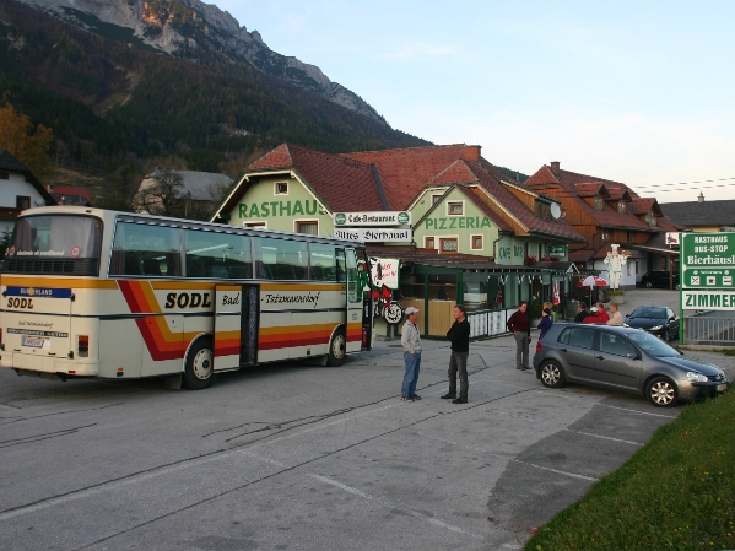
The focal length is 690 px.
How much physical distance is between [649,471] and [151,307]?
920cm

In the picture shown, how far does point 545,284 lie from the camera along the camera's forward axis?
37077mm

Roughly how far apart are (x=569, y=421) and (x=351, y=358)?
9.18 meters

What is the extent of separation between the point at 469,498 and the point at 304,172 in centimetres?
3128

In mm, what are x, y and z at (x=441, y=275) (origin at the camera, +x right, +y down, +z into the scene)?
(2924, -2, 27356)

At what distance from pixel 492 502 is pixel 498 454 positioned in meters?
2.12

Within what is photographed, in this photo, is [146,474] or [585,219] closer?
[146,474]

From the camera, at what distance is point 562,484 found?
27.0 ft

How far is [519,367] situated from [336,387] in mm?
5933

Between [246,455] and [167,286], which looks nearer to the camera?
[246,455]

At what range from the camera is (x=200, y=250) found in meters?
14.3

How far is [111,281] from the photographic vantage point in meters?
12.3

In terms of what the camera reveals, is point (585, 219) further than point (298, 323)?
Yes

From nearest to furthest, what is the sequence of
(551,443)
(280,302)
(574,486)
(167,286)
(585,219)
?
(574,486)
(551,443)
(167,286)
(280,302)
(585,219)

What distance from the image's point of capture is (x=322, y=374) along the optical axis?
16789 mm

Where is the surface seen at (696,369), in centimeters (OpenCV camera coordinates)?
(645, 185, 1341)

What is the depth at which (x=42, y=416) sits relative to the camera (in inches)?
445

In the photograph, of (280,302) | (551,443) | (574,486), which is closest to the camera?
(574,486)

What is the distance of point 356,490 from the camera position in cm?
779

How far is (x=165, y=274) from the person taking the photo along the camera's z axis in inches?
530

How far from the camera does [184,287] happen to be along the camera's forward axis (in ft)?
45.6

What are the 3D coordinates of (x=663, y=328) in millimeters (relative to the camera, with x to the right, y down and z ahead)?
(12020, 2143, 27842)

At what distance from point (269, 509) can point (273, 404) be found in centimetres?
586
